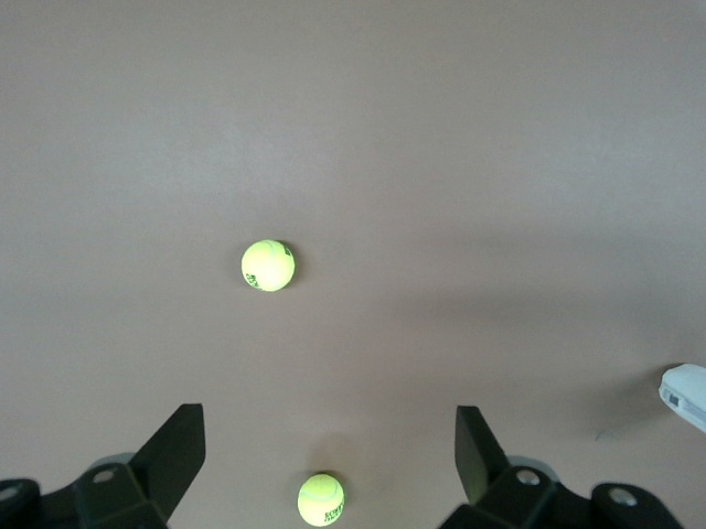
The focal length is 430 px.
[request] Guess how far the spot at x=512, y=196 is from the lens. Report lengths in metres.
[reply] Around 0.576 m
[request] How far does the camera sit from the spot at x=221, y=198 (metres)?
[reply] Around 0.585 m
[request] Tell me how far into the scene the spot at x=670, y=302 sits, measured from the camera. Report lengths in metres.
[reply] Around 0.596 m
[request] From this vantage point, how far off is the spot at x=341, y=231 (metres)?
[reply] Around 0.589 m
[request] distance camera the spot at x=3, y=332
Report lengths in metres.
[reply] Around 0.625 m
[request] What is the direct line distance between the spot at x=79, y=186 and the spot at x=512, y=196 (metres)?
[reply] Around 0.593 m
